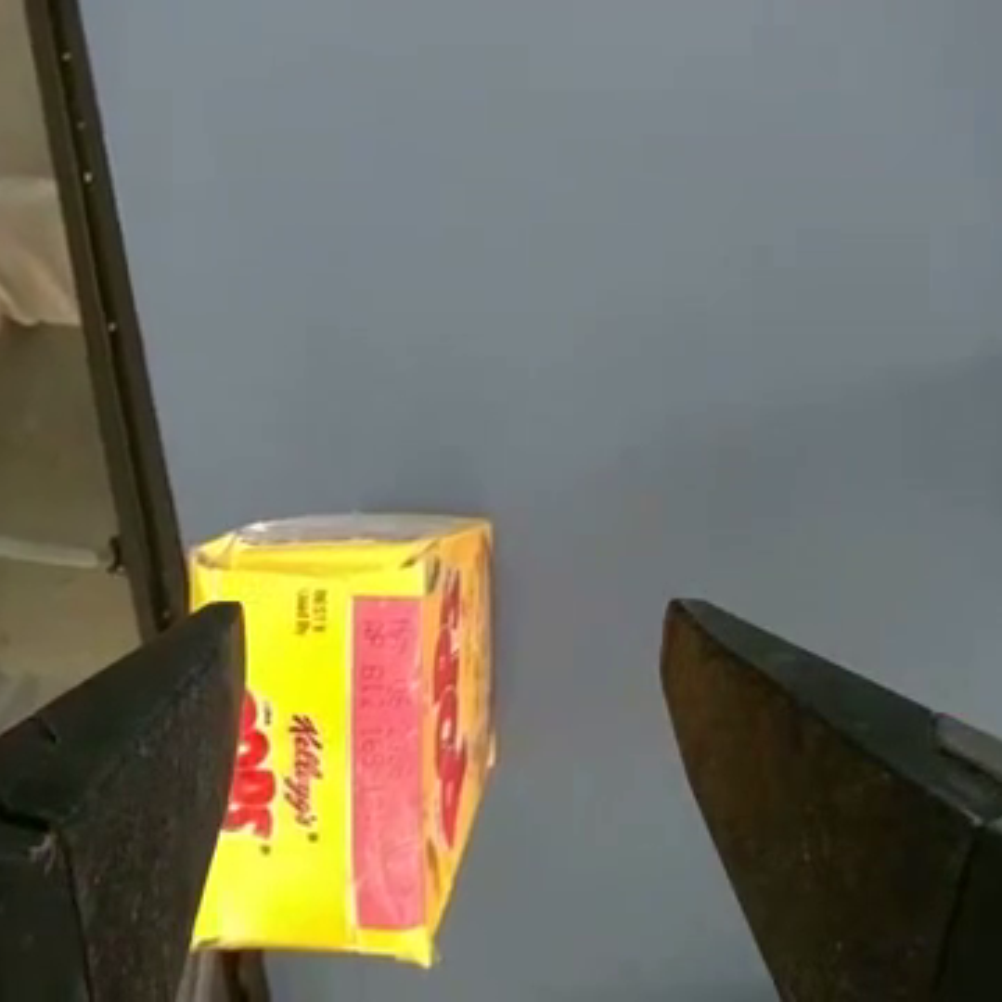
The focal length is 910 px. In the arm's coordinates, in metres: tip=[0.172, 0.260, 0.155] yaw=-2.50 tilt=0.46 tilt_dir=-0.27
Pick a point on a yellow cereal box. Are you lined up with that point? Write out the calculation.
Yellow cereal box: pixel (354, 585)
Where the gripper would land: (584, 555)
Offset right in the image ≈ -0.026 m
Offset up in the image ≈ 0.003 m
Image right, in the arm's axes = (cos(yaw), sin(yaw)) = (cos(-2.50), sin(-2.50)) = (-0.801, -0.598)
Image up, in the arm's axes = (-sin(yaw), cos(yaw)) = (0.598, -0.801)
Move = offset right × image right + offset up × image up = -0.026 × (-0.801, -0.598) + 0.003 × (0.598, -0.801) = (0.023, 0.013) m
New position = tip + move = (0.172, 0.260) + (0.023, 0.013) = (0.195, 0.273) m
Length of the move = √(0.023² + 0.013²) = 0.026 m
Lined up (within 0.02 m)? 0.026 ≥ 0.02, so no
